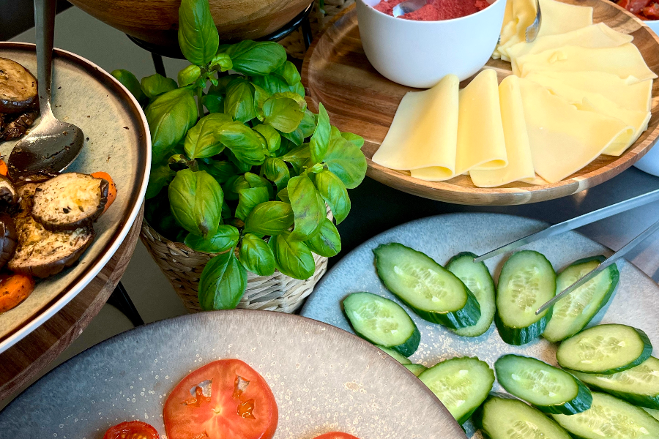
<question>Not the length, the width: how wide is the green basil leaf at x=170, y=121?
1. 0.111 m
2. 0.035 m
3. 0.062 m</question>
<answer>2</answer>
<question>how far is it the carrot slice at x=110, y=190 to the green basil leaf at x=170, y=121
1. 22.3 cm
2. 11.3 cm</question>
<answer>2</answer>
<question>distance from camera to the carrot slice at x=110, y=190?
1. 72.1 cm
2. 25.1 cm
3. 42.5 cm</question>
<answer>3</answer>
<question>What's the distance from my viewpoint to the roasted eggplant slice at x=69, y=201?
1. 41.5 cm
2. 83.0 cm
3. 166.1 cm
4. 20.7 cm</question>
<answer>1</answer>
